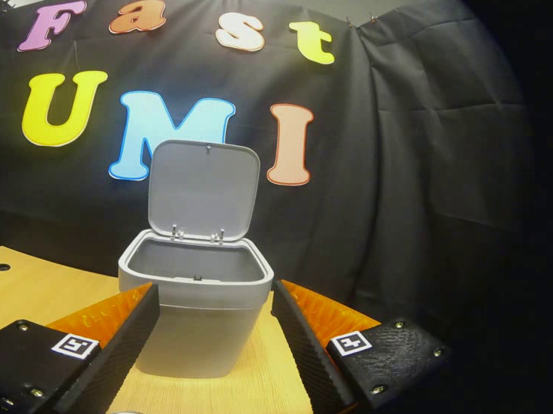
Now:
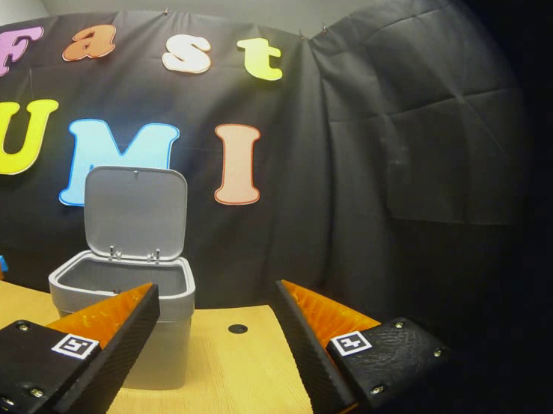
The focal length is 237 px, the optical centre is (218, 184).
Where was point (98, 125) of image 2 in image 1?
[151, 97]
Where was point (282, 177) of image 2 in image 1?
[332, 161]
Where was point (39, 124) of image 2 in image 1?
[86, 95]
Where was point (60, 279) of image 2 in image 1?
[129, 261]
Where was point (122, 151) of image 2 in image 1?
[176, 125]
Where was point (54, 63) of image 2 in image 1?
[100, 36]
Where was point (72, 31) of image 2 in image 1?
[118, 5]
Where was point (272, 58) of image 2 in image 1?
[323, 42]
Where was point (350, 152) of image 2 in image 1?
[397, 143]
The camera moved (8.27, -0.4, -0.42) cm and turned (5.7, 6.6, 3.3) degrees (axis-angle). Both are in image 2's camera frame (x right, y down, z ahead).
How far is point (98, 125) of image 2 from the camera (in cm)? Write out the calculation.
In image 1: (151, 97)
Lens distortion: too large to triangulate
Depth ≈ 65.6 cm
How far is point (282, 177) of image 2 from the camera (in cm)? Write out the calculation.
In image 1: (332, 161)
Lens distortion: too large to triangulate
Depth ≈ 83.4 cm
